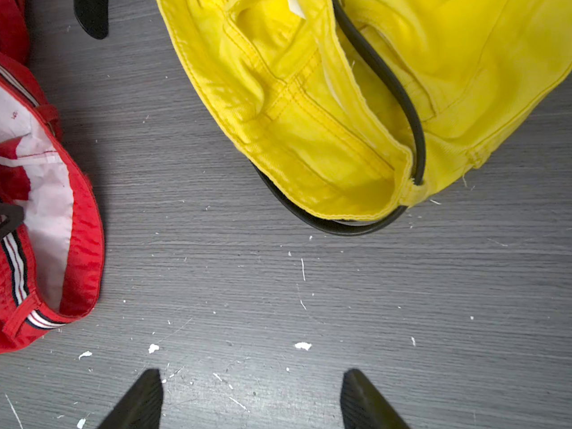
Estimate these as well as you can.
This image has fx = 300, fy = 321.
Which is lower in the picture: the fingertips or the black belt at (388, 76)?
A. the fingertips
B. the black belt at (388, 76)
A
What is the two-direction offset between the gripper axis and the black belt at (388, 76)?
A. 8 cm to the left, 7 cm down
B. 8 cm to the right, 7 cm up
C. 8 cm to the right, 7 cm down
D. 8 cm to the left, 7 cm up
B
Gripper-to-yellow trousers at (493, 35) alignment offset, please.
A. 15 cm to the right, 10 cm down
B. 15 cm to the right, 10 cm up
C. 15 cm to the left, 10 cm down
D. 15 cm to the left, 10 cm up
B
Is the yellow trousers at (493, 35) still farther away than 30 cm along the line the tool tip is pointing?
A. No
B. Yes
A
